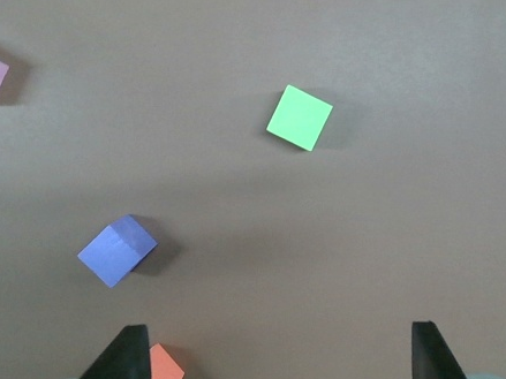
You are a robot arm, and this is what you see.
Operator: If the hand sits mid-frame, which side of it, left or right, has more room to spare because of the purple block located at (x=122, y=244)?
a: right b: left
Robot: a
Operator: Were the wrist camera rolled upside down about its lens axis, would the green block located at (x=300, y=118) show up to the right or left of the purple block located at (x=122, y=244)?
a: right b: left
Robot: b
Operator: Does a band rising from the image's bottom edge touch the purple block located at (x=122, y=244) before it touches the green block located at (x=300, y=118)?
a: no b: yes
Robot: b
